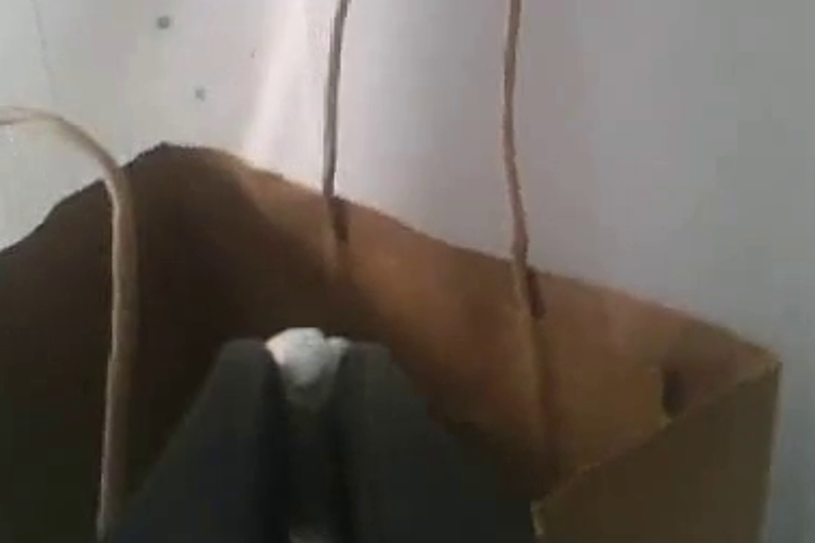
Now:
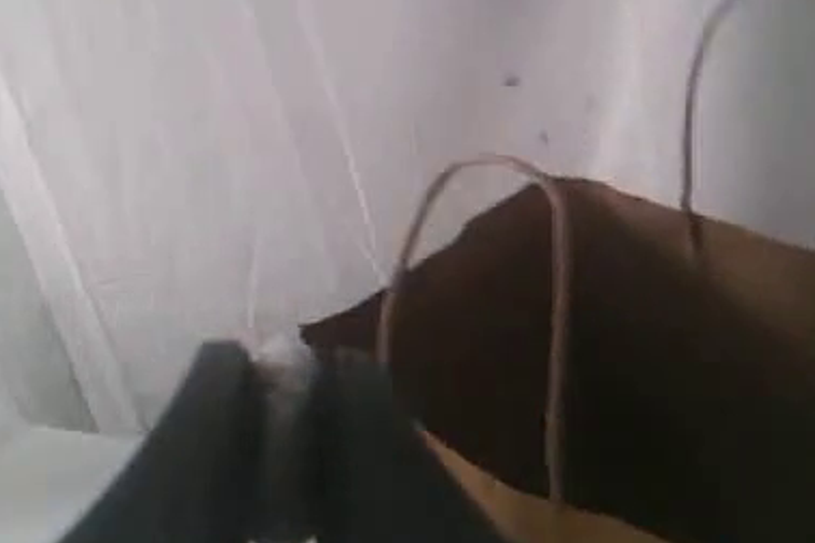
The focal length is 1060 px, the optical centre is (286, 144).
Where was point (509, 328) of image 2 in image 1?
[101, 343]
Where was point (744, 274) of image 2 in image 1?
[394, 277]
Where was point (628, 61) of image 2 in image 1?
[292, 7]
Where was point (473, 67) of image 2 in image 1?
[115, 4]
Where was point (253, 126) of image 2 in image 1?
out of view
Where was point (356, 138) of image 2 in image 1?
out of view
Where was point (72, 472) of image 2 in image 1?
out of view
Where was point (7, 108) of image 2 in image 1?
out of view
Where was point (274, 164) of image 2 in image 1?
out of view
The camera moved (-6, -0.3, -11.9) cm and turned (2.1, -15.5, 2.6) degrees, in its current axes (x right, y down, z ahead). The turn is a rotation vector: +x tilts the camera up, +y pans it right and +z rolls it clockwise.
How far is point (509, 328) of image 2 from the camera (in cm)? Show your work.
In image 1: (101, 343)
Lens distortion: small
Without the rotation = (101, 343) rotated by (-2.1, 15.5, -2.6) degrees = (400, 383)
Shift in x = 400 - 509 = -109 px
Pixels from centre = 400 - 286 = 114 px
Depth = (focal length * move right - pixels from centre * move ahead) / shift = (1060 * (-6) - 114 * (-11.9)) / (-109) = (-6360 - (-1356.6)) / (-109) = -5003.4 / (-109) = 45.9 cm
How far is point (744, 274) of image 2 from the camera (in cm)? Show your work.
In image 1: (394, 277)
Lens distortion: small
Without the rotation = (394, 277) rotated by (-2.1, 15.5, -2.6) degrees = (709, 315)
Shift in y = 315 - 274 = 41 px
Pixels from centre = 315 - 144 = 171 px
Depth = (focal length * move down - pixels from centre * move ahead) / shift = (1060 * (-0.3) - 171 * (-11.9)) / 41 = (-318 - (-2034.9)) / 41 = 1716.9 / 41 = 41.9 cm
